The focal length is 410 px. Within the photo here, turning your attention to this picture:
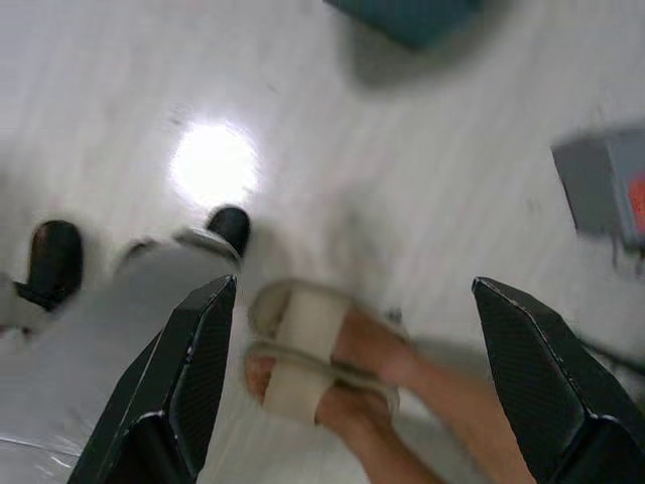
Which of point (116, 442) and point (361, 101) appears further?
point (361, 101)

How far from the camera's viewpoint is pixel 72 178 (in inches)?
24.15

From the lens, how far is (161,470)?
0.072 metres

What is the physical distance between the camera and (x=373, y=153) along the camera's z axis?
65.5 centimetres

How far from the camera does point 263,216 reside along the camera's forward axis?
0.650 m

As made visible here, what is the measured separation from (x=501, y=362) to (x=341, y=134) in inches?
22.81

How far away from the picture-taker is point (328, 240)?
0.669 meters

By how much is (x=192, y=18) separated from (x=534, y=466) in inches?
26.01

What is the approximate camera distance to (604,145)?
582 millimetres

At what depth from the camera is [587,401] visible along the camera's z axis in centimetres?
6.8

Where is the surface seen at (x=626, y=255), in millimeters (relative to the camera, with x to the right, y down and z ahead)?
(542, 33, 727)

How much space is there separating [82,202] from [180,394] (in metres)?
0.649

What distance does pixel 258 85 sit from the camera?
620 mm

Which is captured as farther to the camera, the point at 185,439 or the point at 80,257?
the point at 80,257

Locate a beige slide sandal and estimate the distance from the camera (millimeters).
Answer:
[313, 353], 642 millimeters

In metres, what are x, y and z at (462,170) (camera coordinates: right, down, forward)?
(0.230, -0.110, 0.674)

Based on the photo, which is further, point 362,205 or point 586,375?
point 362,205

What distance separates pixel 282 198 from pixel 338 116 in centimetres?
15.5
